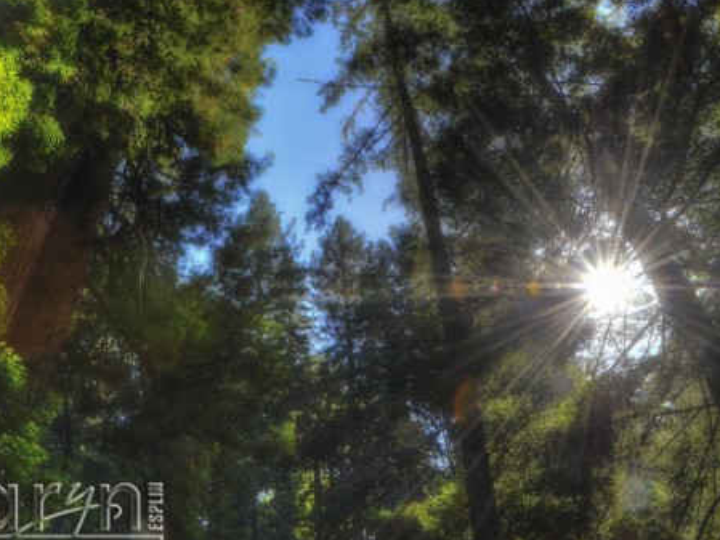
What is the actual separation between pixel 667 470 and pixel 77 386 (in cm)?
939

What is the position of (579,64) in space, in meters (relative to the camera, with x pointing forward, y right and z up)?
(7.37, 2.86, 2.70)

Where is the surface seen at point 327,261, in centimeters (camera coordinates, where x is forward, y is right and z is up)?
(2562, -156, 39)

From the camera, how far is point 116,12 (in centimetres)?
530

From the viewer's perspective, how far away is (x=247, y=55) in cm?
845

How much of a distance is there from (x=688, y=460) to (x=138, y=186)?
896cm

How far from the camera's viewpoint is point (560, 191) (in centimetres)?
774

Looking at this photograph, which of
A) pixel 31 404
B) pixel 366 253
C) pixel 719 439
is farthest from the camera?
pixel 366 253

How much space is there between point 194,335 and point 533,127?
571 cm

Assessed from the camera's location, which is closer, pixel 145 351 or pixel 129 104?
pixel 129 104

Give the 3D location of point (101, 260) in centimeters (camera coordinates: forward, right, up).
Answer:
(812, -400, 15)

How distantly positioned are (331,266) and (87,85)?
20.3m

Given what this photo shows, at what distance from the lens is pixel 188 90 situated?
256 inches

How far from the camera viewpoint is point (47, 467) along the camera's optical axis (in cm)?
401

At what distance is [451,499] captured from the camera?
9.94m

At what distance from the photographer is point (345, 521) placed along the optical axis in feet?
63.1

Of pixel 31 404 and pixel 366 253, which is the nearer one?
pixel 31 404

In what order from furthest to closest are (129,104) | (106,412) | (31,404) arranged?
(106,412)
(129,104)
(31,404)

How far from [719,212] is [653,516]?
420 cm

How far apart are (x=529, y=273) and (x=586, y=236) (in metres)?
1.24

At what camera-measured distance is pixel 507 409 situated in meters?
7.80

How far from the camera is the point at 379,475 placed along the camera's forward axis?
18.9 metres

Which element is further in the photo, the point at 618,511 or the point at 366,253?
the point at 366,253
